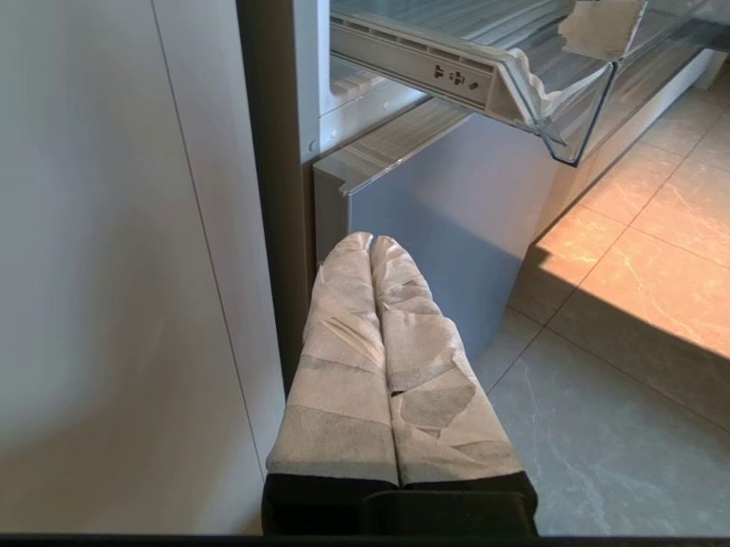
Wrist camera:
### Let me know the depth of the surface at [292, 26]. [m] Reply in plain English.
The range from the camera to the surface at [292, 26] is 0.375 meters.

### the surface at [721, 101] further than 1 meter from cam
yes

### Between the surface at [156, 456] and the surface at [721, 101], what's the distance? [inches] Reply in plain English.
The actual distance between the surface at [156, 456] and the surface at [721, 101] is close to 103.4 inches.

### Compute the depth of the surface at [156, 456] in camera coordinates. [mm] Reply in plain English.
From the viewpoint of this photo, the surface at [156, 456] is 527 millimeters away.

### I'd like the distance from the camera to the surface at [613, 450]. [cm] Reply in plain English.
Seen from the camera, the surface at [613, 450] lies at a depth of 111.4 centimeters.

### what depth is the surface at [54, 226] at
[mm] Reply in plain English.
The surface at [54, 226] sits 313 millimeters from the camera.

